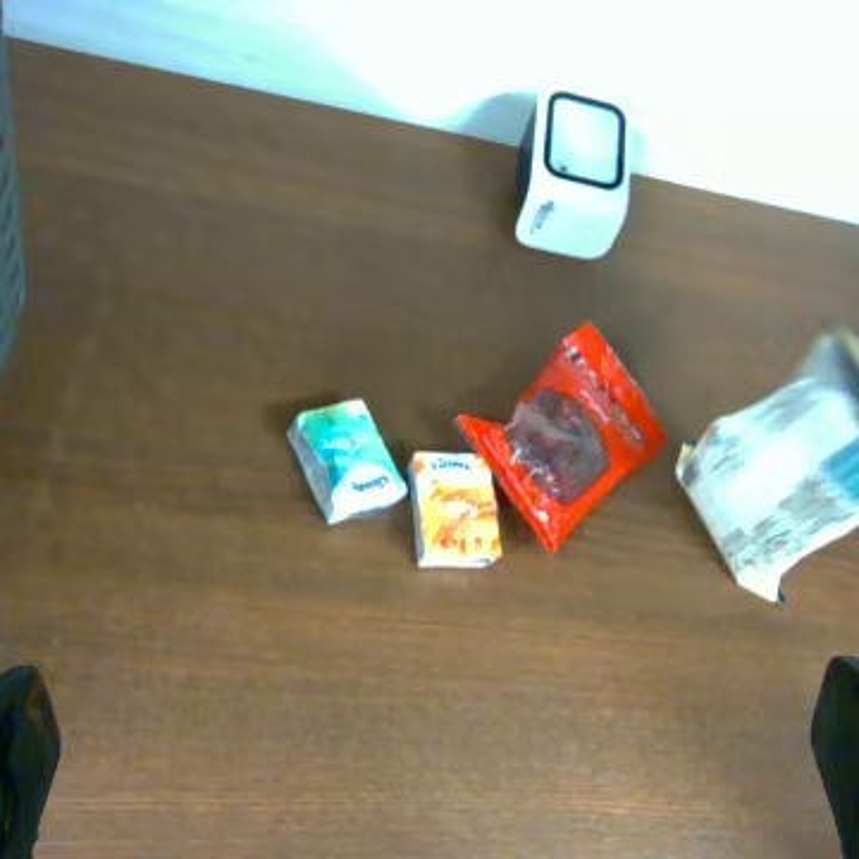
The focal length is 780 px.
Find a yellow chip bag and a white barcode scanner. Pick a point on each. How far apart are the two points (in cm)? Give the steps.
Yellow chip bag: pixel (452, 476), depth: about 51.1 cm
White barcode scanner: pixel (573, 156), depth: about 65.6 cm
Difference in the image plane: about 28.3 cm
Depth difference = 65.6 - 51.1 = 14.5 cm
Straight-line distance = sqrt(difference in the image plane^2 + depth difference^2) = sqrt(28.3^2 + 14.5^2) = 31.8 cm
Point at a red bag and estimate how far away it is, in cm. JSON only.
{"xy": [578, 437], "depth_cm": 55.0}
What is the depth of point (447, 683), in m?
0.472
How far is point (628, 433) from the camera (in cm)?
57.4
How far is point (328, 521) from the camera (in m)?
0.503
